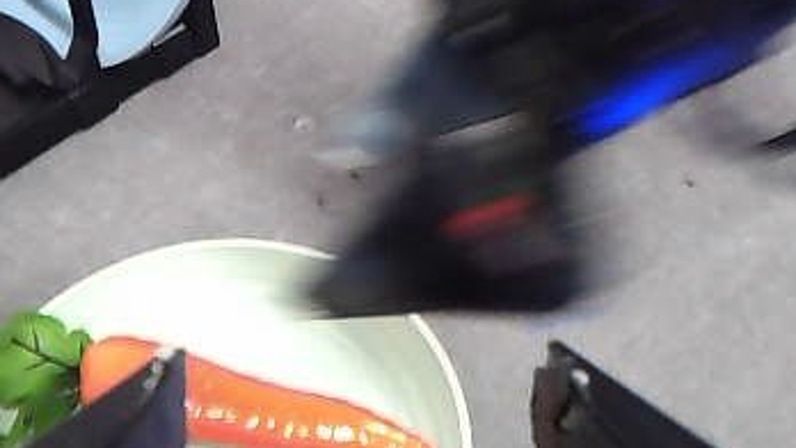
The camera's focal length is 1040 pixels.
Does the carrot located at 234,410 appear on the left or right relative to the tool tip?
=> Left.
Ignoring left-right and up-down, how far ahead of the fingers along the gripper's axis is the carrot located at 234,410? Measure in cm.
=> ~23.6cm.
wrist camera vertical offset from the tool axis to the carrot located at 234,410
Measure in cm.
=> Down: 16.0cm.
